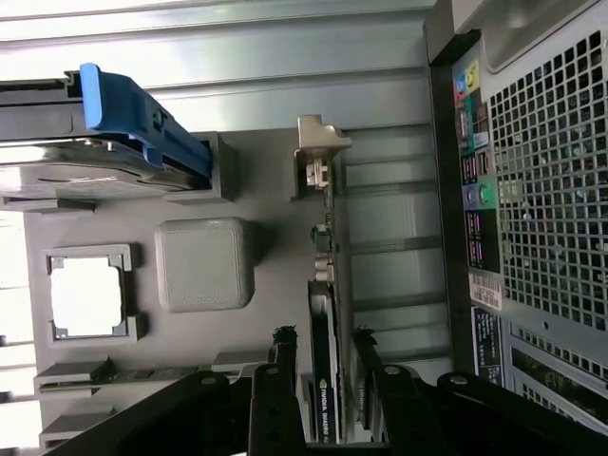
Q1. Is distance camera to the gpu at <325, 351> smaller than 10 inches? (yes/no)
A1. Yes

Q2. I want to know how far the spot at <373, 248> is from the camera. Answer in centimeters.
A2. 26.2

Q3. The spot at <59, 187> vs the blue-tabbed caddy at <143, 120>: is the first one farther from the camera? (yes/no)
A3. Yes

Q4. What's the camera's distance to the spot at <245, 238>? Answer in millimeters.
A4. 117

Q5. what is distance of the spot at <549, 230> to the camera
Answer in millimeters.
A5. 169

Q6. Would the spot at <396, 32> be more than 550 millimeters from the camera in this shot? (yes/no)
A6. No

